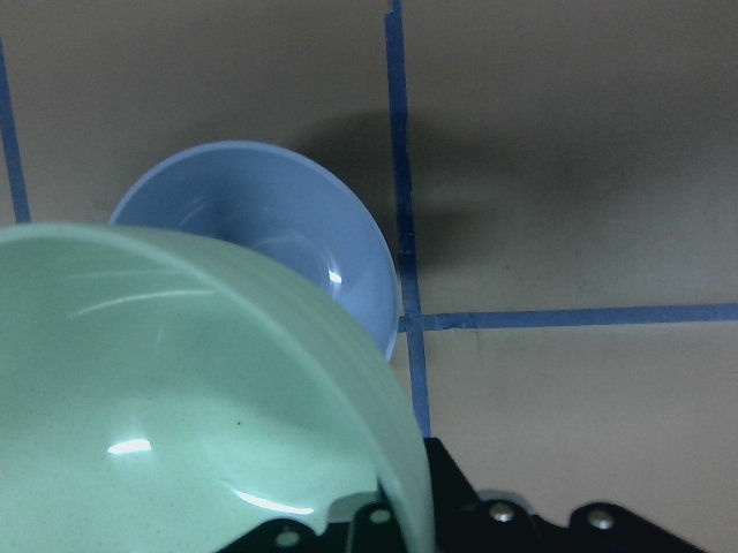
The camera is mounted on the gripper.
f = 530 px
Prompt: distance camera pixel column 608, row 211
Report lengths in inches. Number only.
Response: 11

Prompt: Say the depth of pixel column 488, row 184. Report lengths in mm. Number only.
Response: 291

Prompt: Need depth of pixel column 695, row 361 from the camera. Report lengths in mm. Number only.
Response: 297

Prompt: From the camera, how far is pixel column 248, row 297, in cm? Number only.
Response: 14

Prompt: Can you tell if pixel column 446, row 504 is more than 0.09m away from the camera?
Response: yes

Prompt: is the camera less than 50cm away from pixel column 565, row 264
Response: yes

